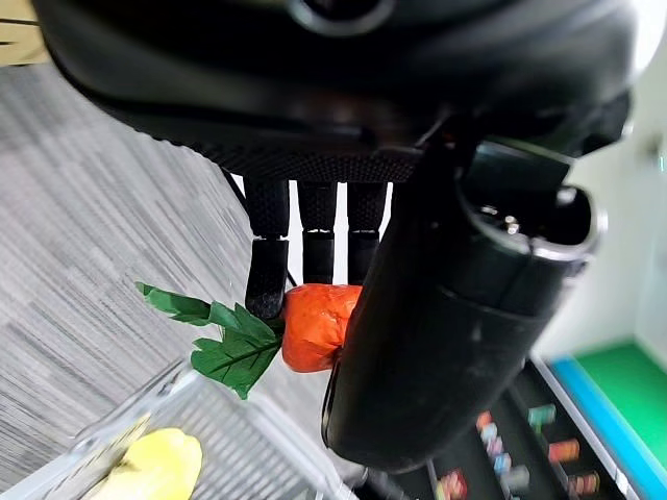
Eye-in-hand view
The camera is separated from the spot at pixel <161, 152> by 1.397 metres.
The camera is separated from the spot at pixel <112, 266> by 0.987 metres.
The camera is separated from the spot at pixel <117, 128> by 1.184 metres.
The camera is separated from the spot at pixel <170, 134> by 0.061 metres.
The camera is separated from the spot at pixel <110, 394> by 0.859 metres.
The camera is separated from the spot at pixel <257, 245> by 0.139 metres.
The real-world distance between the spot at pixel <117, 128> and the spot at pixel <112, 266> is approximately 0.567 metres.
